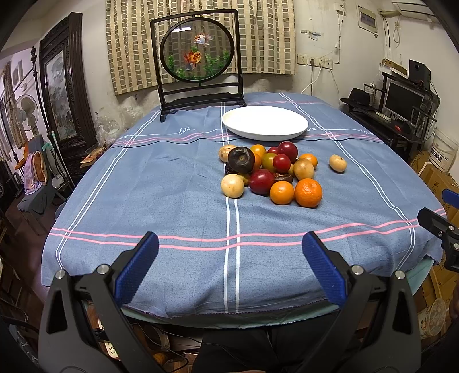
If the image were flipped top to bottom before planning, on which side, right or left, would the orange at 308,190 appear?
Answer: right
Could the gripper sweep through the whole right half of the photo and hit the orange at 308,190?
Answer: yes
